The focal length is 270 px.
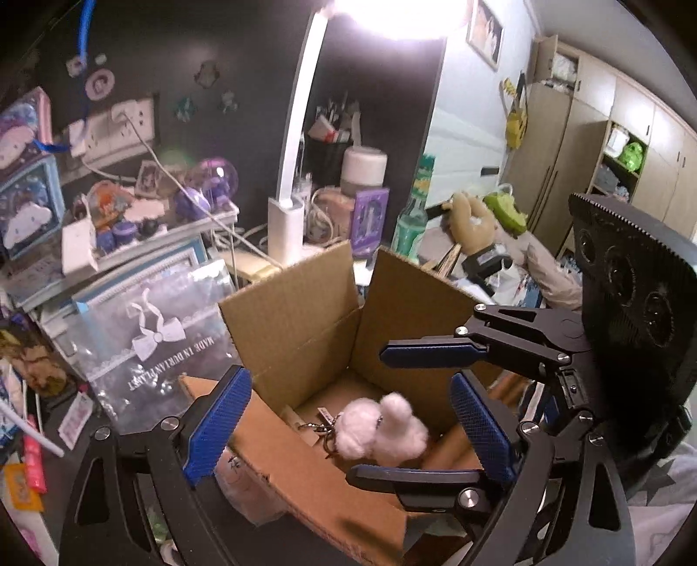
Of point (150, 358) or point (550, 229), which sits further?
point (550, 229)

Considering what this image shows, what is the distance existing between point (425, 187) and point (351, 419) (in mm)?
339

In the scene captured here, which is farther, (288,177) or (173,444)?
(288,177)

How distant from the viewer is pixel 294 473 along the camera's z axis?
4.60 inches

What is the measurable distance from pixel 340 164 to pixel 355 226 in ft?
0.48

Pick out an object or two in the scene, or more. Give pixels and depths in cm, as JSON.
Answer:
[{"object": "tan plush", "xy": [472, 222], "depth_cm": 92.3}, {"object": "open cardboard box", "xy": [305, 304], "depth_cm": 21.6}, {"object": "white desk lamp", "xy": [287, 187], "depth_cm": 38.9}, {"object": "green bottle", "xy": [409, 226], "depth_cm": 41.1}, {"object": "pink fluffy plush keychain", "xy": [383, 429], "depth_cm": 22.3}]

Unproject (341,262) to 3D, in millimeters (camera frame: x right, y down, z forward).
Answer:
(-5, -31, 238)

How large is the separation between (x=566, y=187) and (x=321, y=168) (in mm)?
2397

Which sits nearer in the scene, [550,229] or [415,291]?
[415,291]

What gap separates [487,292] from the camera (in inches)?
29.61

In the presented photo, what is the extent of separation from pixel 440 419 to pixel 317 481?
19.0cm

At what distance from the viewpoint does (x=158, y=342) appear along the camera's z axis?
245 mm

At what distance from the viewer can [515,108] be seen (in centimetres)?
134.8

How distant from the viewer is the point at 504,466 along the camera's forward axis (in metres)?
0.06

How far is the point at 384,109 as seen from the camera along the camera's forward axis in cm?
46.4

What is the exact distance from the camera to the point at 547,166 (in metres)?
1.67

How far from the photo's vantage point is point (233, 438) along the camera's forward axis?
11.0 centimetres

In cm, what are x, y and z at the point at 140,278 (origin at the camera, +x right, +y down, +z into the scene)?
(-24.4, -2.2, 24.7)
